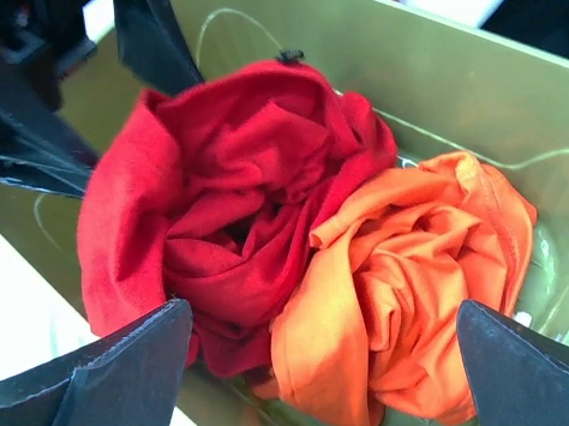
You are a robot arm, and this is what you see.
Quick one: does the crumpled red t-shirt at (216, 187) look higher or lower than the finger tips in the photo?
higher
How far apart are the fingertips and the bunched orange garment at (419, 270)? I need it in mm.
156
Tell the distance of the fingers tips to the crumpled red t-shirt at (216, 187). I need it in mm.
146
